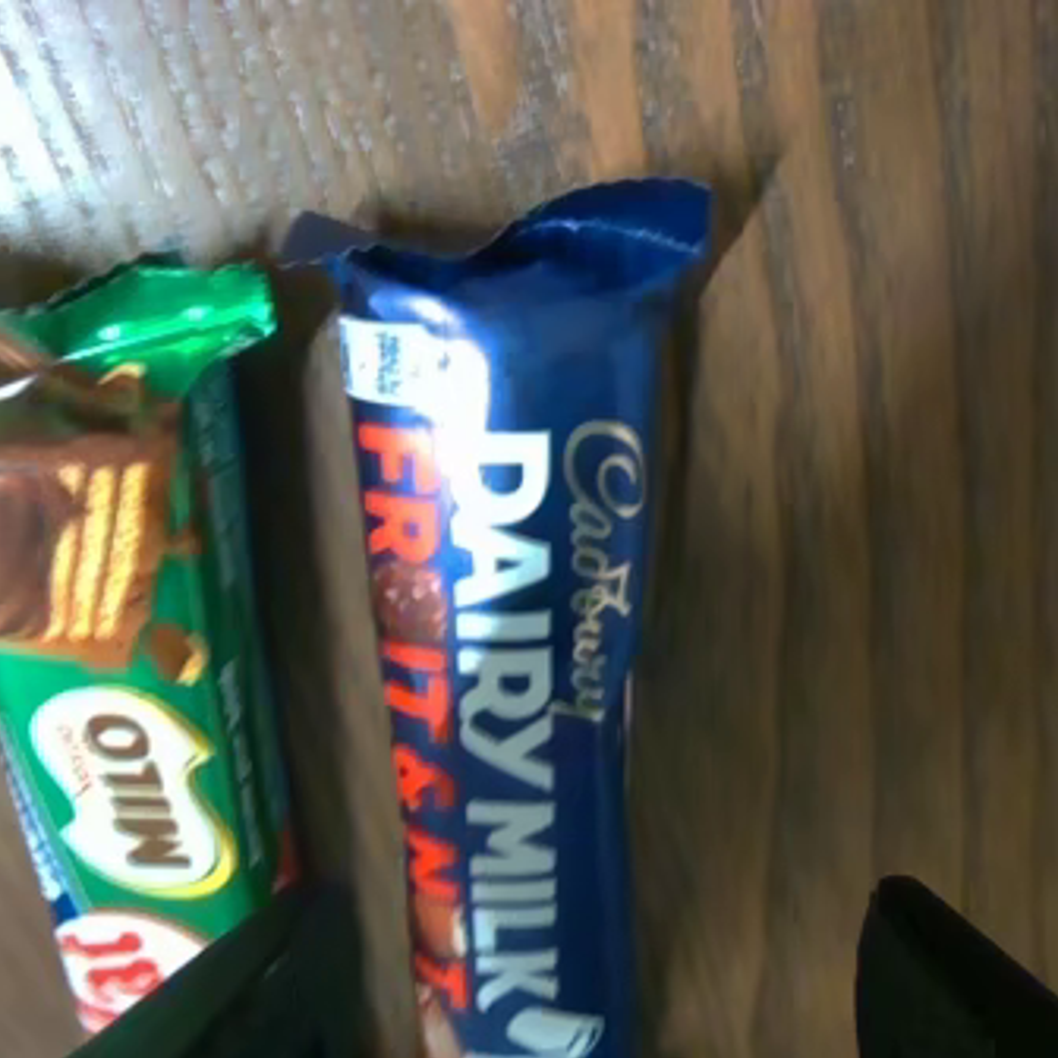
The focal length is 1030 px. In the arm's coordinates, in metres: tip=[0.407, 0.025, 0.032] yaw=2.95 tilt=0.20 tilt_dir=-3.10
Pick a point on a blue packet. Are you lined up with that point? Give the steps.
Blue packet: pixel (505, 341)
Going straight down, the gripper lands at: (555, 798)
Gap right in the image ≈ -0.004 m
Gap up in the image ≈ 0.050 m
Image right, in the arm's axes = (cos(yaw), sin(yaw)) = (cos(2.95), sin(2.95)) = (-0.982, 0.190)
Image up, in the arm's axes = (-sin(yaw), cos(yaw)) = (-0.190, -0.982)
Move = gap right * image right + gap up * image up = -0.004 * (-0.982, 0.190) + 0.050 * (-0.190, -0.982) = (-0.006, -0.050) m
New position = tip + move = (0.407, 0.025) + (-0.006, -0.050) = (0.401, -0.025) m
Length of the move = sqrt((-0.006)^2 + (-0.050)^2) = 0.050 m
Lined up (within 0.02 m)? 0.050 >= 0.02, so no
